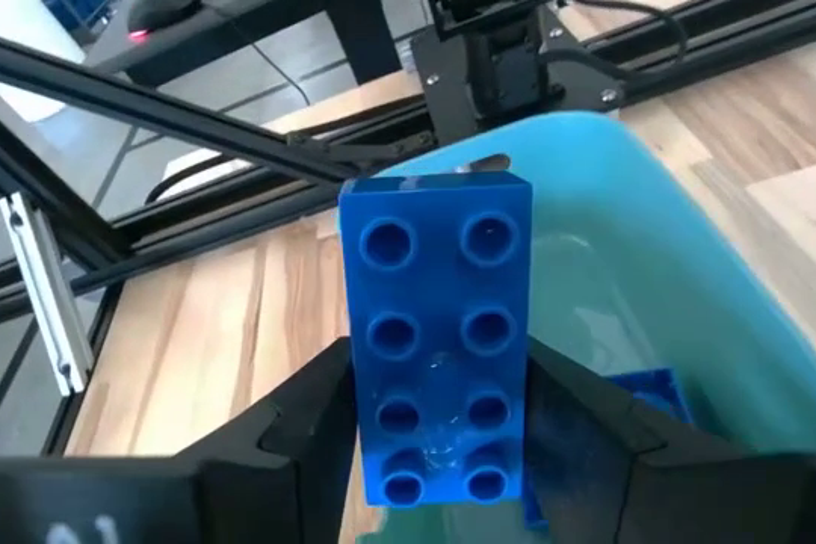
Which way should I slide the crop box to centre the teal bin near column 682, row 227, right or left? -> right
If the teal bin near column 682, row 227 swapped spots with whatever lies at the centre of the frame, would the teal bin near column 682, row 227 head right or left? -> left
